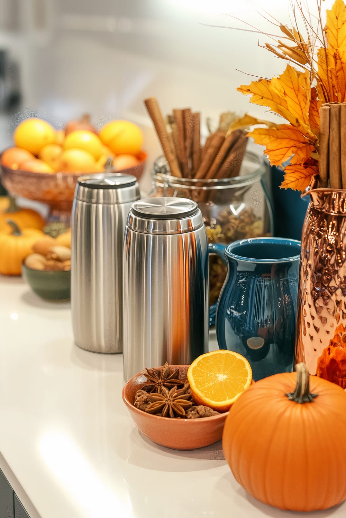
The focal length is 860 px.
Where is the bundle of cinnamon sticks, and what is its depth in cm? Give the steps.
Pixel: (191, 147)
Edges: (144, 101), (239, 169)
Size in the image = √((239 − 144)² + (169 − 101)²) = 117 px
True size ≈ 14.4 cm
Depth = focal length × true size ÷ size in the image = 860 × 14.4 ÷ 117 = 105.8 cm
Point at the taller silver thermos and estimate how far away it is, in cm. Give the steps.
Pixel: (165, 284)
Edges: (162, 363), (168, 197)
Size in the image = √((168 − 162)² + (363 − 197)²) = 166 px
True size ≈ 16.8 cm
Depth = focal length × true size ÷ size in the image = 860 × 16.8 ÷ 166 = 87.0 cm
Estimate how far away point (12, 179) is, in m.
1.270
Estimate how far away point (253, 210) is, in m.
1.052
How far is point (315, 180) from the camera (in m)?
0.786
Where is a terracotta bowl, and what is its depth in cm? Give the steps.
Pixel: (170, 425)
Edges: (122, 394), (215, 442)
Size in the image = √((215 − 122)² + (442 − 394)²) = 105 px
True size ≈ 9.7 cm
Depth = focal length × true size ÷ size in the image = 860 × 9.7 ÷ 105 = 79.4 cm
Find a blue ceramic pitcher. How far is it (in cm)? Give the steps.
Pixel: (259, 302)
Edges: (259, 238), (260, 378)
Size in the image = √((260 − 259)² + (378 − 238)²) = 140 px
True size ≈ 14.3 cm
Depth = focal length × true size ÷ size in the image = 860 × 14.3 ÷ 140 = 87.8 cm
